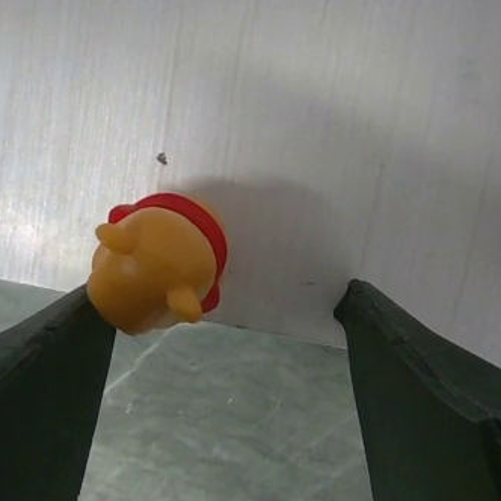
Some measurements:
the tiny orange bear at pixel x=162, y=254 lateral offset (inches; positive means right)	-0.4
